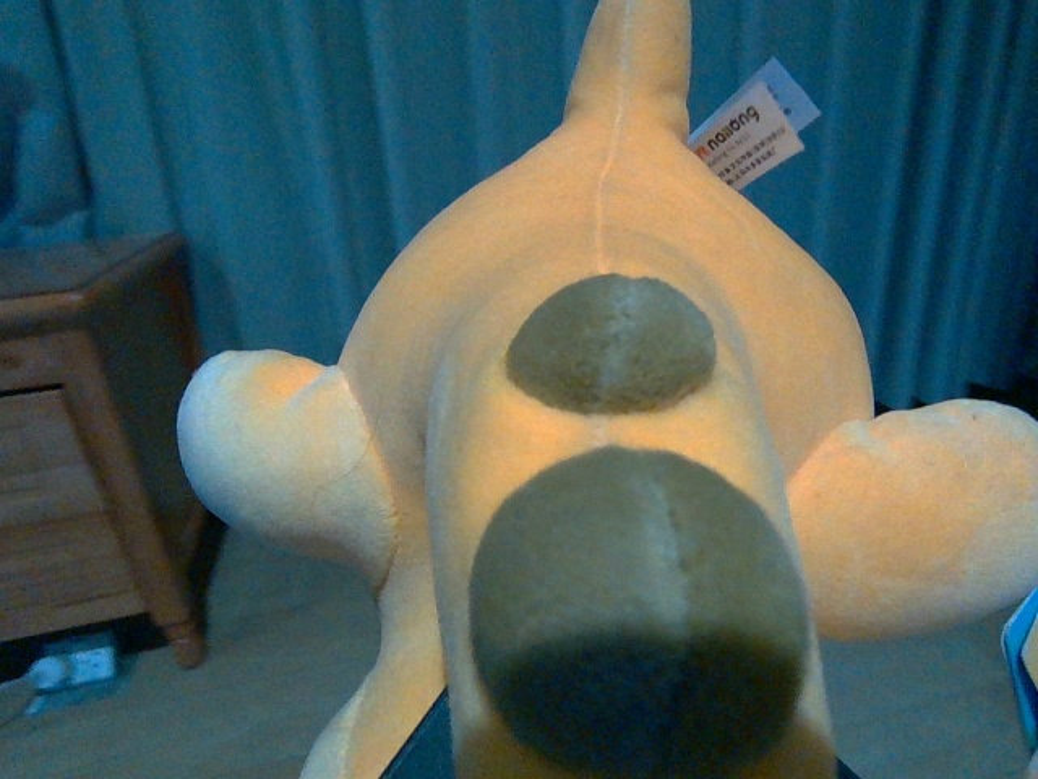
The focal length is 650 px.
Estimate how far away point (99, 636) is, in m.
0.855
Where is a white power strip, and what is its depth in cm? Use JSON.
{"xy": [67, 664], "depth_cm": 82.1}
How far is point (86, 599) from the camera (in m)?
0.740
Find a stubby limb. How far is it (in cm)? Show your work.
Location: (274, 438)
Edge pixels: (264, 534), (335, 365)
Size in the image = √((335 − 264)² + (534 − 365)²) = 183 px
Real size ≈ 3.7 cm
Distance = focal length × real size / size in the image = 650 × 3.7 / 183 = 13.1 cm
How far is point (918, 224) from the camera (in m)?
1.071
